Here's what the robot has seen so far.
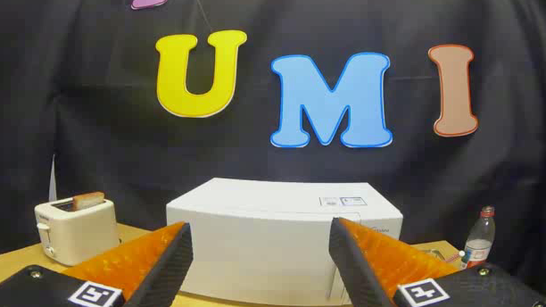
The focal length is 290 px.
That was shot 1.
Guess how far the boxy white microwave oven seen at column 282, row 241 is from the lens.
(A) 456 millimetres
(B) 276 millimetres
A
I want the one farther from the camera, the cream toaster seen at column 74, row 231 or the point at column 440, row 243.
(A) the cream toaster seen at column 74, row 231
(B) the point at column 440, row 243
B
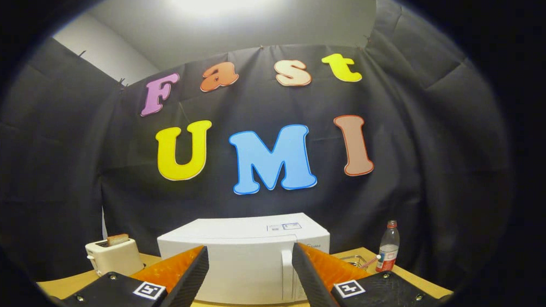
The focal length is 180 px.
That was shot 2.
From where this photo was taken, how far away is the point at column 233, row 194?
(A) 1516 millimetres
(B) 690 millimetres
B
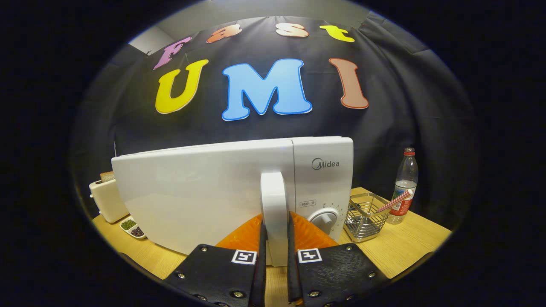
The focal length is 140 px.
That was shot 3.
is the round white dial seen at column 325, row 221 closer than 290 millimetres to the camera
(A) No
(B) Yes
B
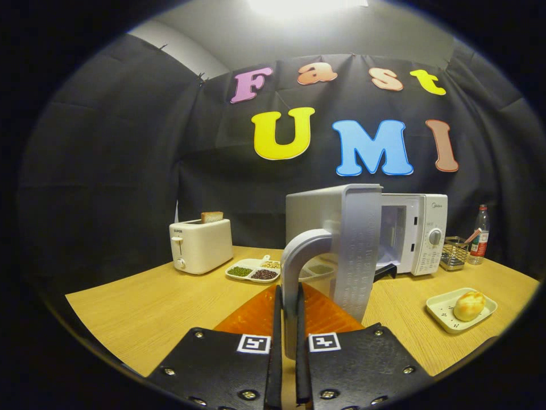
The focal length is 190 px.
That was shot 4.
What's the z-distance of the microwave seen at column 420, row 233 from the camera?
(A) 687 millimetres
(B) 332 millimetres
B
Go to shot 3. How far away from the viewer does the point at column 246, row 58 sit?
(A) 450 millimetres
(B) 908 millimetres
A
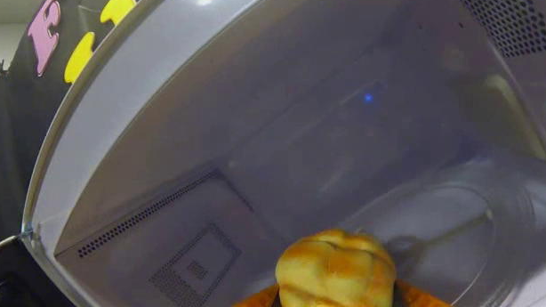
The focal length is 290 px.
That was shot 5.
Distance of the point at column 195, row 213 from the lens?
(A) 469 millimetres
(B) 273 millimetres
B
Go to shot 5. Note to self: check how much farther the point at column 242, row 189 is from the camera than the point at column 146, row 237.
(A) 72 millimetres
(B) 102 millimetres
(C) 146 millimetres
C
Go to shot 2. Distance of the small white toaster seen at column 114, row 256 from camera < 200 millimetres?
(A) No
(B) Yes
A
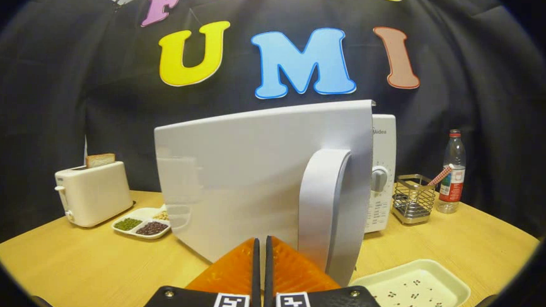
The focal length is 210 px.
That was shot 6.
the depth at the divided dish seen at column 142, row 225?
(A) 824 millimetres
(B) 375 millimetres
B
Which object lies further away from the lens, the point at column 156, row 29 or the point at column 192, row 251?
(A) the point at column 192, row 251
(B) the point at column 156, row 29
B
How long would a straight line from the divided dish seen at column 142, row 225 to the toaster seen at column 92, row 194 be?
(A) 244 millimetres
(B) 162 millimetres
B
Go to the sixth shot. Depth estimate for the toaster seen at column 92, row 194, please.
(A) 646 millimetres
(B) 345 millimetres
B
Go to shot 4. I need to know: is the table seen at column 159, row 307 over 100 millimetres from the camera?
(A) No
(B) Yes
B
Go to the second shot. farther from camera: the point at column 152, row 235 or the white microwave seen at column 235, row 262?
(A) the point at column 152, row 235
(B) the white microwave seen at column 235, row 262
A
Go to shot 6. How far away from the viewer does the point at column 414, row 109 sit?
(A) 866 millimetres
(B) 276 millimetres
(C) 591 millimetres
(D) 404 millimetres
C
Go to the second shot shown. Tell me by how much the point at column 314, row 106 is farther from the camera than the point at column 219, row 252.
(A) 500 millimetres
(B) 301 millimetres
A
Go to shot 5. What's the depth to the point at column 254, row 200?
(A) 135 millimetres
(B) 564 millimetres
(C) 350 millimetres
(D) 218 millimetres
C
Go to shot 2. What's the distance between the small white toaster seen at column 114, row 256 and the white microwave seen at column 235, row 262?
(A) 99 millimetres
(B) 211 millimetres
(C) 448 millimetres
C
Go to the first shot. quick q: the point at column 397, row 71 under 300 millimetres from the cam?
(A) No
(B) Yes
A
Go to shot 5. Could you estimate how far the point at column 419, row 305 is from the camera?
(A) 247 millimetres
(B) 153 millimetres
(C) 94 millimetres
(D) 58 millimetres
C
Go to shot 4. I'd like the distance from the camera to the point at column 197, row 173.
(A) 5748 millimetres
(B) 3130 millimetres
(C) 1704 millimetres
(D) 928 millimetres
D
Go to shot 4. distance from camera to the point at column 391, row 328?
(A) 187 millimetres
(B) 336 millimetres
A
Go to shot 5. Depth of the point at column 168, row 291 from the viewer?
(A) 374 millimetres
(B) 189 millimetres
B
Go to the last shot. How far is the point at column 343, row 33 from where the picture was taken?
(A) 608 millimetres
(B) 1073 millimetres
A
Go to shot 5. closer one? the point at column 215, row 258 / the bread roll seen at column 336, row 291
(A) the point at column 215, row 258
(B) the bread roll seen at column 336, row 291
B
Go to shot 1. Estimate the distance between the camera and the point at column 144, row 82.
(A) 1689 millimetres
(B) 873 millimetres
B
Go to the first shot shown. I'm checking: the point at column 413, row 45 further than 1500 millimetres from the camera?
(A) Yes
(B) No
B
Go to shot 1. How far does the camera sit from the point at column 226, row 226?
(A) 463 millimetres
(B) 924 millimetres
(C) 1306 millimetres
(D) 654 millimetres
A
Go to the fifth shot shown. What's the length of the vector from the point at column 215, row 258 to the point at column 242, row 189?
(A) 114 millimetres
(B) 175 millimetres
A
